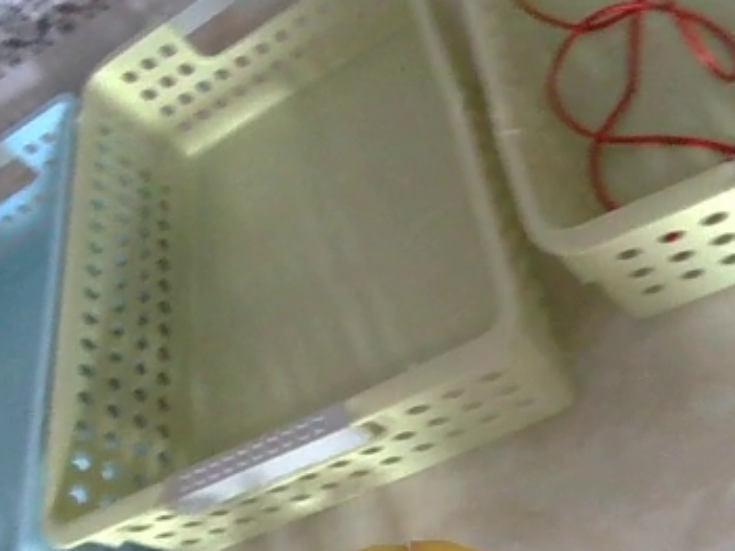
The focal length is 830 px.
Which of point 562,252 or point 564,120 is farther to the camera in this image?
point 564,120

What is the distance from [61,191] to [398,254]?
0.605 ft

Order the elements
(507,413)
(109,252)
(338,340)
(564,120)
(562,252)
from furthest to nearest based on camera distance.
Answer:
(109,252), (338,340), (564,120), (507,413), (562,252)

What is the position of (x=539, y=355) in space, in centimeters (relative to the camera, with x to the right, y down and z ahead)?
(5.7, 2.6, 27.2)

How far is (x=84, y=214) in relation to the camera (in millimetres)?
429

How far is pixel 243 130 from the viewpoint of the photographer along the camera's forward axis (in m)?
0.52

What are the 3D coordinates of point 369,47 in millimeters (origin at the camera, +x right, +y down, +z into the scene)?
(2, -135, 488)

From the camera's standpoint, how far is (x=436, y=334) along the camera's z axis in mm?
365

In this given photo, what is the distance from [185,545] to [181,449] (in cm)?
5.7

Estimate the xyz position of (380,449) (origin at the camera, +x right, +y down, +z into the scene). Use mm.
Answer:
(5, 65, 311)

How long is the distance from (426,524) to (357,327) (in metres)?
0.10

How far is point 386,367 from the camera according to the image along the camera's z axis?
372 mm

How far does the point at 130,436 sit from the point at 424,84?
234 mm

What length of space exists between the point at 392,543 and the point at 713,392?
0.14m

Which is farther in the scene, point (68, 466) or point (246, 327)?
point (246, 327)

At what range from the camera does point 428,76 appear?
0.45 m

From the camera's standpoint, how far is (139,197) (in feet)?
1.56

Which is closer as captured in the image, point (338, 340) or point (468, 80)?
point (468, 80)

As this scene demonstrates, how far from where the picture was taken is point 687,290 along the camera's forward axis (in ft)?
0.98

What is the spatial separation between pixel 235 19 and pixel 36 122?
135 mm

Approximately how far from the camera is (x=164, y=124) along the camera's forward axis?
518 millimetres

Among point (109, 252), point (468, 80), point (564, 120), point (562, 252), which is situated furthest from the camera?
point (109, 252)

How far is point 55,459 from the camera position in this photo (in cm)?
34.1
